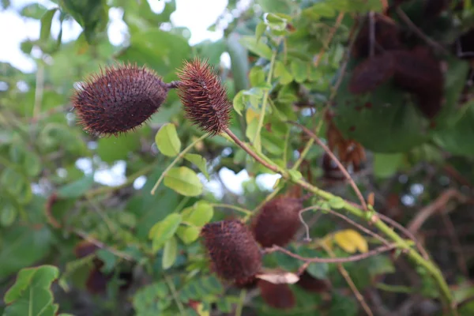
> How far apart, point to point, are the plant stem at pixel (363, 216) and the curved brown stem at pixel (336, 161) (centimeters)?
4.6 cm.
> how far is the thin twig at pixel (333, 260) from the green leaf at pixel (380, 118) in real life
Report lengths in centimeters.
18.3 cm.
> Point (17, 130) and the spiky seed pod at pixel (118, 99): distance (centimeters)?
46.2 cm.
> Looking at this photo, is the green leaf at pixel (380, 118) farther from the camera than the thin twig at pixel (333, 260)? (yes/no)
Yes.
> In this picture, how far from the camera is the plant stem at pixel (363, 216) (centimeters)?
54.6 cm.
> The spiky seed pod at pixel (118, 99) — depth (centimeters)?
45.7 cm.
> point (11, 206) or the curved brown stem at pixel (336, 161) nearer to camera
The curved brown stem at pixel (336, 161).
